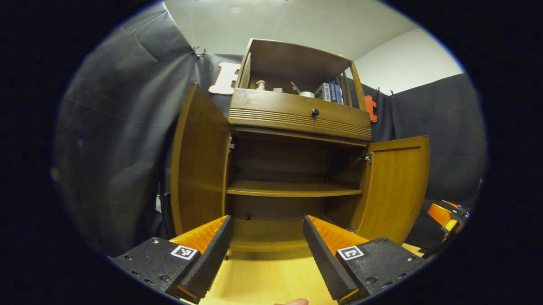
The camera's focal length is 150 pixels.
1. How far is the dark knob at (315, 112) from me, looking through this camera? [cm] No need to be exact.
45 centimetres.
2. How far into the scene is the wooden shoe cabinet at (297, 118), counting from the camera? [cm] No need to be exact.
46 centimetres.
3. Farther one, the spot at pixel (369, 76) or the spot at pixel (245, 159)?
The spot at pixel (369, 76).
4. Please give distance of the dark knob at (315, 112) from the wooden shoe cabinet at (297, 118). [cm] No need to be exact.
7 centimetres.
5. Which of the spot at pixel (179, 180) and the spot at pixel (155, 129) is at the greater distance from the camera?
The spot at pixel (155, 129).
